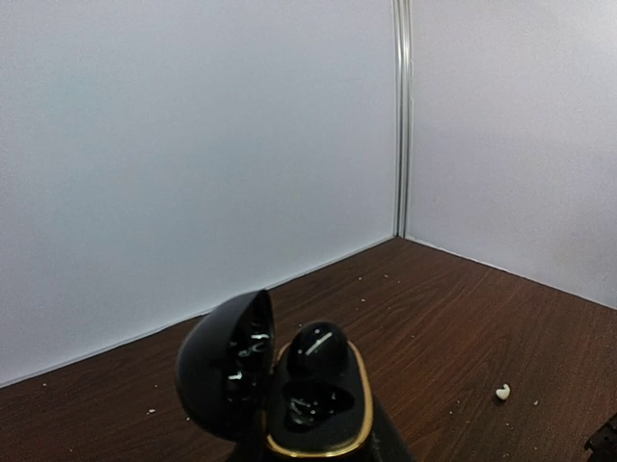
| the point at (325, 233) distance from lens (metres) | 0.768 |
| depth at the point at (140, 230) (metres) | 0.483 |
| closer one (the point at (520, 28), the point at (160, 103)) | point at (160, 103) |
